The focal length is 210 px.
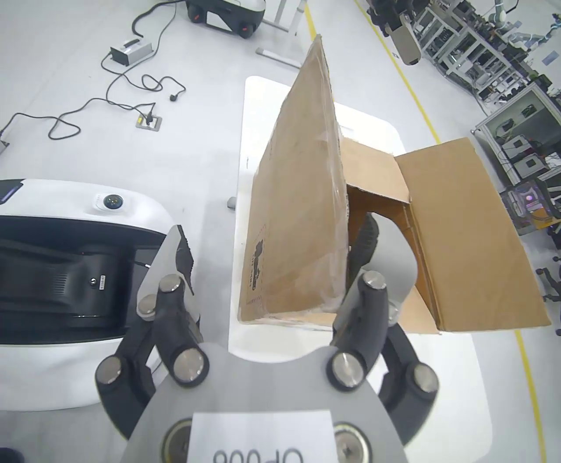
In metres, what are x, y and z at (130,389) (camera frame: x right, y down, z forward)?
(-0.045, 0.053, 0.066)

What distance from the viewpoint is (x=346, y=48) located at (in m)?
2.476

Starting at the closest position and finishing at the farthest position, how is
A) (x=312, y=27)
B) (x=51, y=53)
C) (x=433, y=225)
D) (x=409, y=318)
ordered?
(x=409, y=318)
(x=433, y=225)
(x=51, y=53)
(x=312, y=27)

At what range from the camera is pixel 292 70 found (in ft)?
6.039

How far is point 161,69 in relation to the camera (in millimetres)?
1316

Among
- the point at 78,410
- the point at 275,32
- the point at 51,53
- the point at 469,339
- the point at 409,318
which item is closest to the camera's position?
the point at 409,318

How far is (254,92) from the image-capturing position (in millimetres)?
592

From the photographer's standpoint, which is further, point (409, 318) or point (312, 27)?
point (312, 27)

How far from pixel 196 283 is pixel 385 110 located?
246.4 centimetres

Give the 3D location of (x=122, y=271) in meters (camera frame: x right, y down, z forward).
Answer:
(-0.449, 0.132, 0.637)

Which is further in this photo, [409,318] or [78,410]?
[78,410]

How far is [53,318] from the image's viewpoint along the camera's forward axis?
1.669ft

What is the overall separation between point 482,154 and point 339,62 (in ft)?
7.408

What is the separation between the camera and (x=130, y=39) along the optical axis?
134.5cm

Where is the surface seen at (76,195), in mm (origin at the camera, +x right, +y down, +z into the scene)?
(-539, -93, 571)

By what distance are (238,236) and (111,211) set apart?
1.370 feet

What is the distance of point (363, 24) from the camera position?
10.340 feet

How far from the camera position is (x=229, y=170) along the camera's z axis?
1162 millimetres

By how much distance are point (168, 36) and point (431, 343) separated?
7.511ft

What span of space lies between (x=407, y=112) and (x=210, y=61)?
86.25 inches

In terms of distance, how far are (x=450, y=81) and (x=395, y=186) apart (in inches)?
200.81

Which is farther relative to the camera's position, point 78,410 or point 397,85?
point 397,85

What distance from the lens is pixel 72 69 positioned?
110.9 centimetres
